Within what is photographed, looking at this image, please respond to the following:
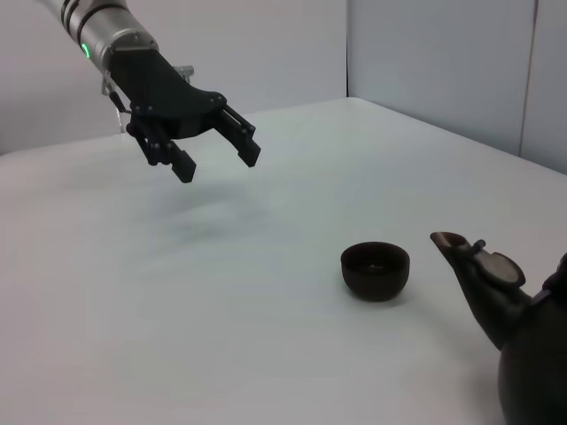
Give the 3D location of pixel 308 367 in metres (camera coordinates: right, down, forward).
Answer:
(0.012, 0.097, 0.341)

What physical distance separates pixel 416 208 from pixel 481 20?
0.944ft

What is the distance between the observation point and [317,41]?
907 mm

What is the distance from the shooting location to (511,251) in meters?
0.460

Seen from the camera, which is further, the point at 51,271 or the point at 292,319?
the point at 51,271

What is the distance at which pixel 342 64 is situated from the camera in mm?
945

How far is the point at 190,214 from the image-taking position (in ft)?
1.828

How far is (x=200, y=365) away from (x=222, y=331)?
35mm

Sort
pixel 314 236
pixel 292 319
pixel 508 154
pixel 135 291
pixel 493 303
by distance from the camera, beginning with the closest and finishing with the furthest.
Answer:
pixel 493 303 → pixel 292 319 → pixel 135 291 → pixel 314 236 → pixel 508 154

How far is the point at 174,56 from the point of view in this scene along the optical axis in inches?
32.12

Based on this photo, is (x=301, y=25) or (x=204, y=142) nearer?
(x=204, y=142)

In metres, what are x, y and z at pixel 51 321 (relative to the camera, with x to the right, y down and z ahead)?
(-0.175, 0.080, 0.398)

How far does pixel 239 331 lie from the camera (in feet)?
1.233

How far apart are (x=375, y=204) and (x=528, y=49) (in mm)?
266

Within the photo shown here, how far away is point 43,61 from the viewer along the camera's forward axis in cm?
75.0

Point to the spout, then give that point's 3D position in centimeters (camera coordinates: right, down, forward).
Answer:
[469, 270], at (10.0, 3.2, 29.9)

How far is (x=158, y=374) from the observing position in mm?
341

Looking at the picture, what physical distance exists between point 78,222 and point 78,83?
31.6 cm

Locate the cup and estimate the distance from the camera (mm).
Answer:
[376,269], 415 mm
